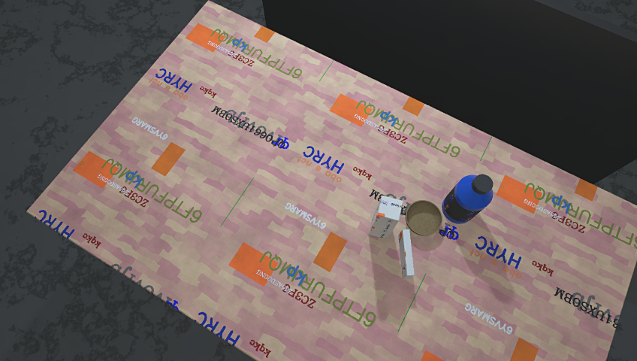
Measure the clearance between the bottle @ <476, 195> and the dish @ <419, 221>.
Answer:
About 1 centimetre.
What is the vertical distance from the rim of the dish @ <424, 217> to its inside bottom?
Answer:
About 2 centimetres.
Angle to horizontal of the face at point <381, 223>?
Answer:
About 90°.
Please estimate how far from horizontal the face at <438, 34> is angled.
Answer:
About 90°.
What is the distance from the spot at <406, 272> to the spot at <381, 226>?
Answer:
About 9 centimetres.
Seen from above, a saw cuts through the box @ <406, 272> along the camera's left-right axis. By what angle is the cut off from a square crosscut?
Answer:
About 2°.
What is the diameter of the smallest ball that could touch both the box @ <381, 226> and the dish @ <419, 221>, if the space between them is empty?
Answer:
About 2 centimetres.
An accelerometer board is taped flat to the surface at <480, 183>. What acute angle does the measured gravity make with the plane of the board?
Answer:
About 89°.
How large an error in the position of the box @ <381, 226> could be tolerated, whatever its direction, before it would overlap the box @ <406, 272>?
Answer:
About 2 centimetres.
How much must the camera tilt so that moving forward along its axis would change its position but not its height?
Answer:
About 69°.
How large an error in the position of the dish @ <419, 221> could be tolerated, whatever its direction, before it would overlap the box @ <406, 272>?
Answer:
About 1 centimetre.
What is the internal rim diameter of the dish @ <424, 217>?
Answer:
About 6 centimetres.
